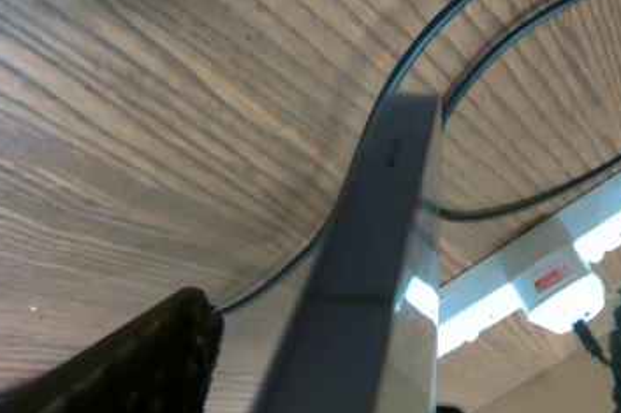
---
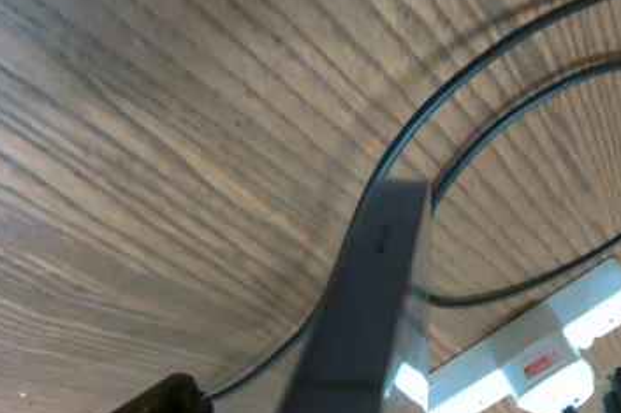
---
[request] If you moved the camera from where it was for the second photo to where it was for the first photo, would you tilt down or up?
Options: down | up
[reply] down
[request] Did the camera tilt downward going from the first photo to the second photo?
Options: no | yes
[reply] no
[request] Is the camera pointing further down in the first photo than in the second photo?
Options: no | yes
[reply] yes
